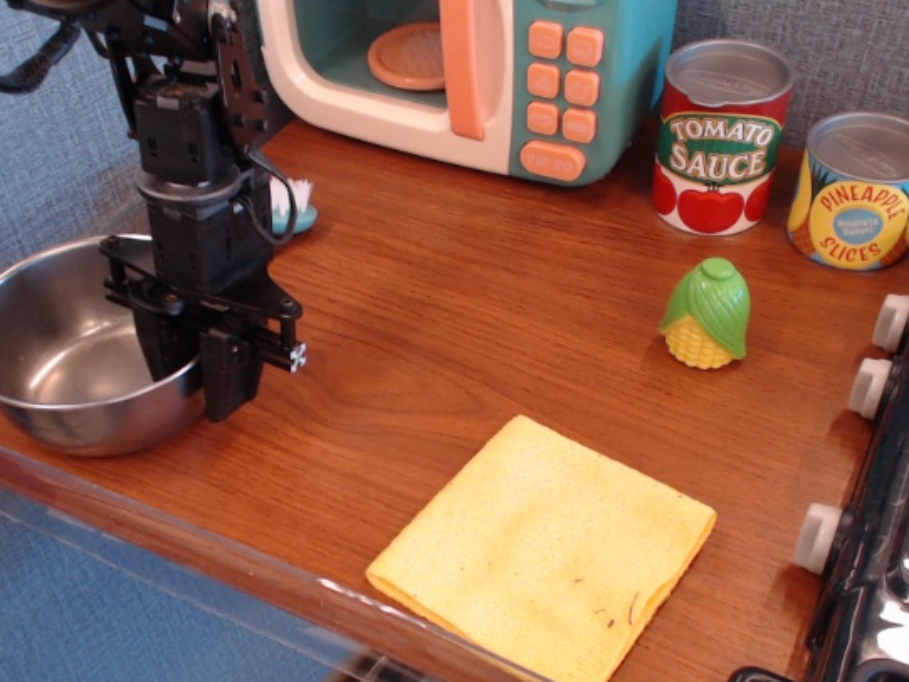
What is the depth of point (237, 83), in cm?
38.8
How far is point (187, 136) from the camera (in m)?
0.383
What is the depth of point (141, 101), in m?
0.378
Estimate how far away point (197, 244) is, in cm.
40.6
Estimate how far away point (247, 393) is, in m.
0.465
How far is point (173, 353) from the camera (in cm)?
45.7
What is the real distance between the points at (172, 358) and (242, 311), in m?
0.050
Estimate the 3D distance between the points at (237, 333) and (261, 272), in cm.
3.0
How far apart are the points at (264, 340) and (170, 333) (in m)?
0.052
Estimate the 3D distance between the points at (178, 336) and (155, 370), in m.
0.019
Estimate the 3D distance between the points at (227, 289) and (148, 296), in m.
0.042
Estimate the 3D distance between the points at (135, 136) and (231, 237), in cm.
5.3
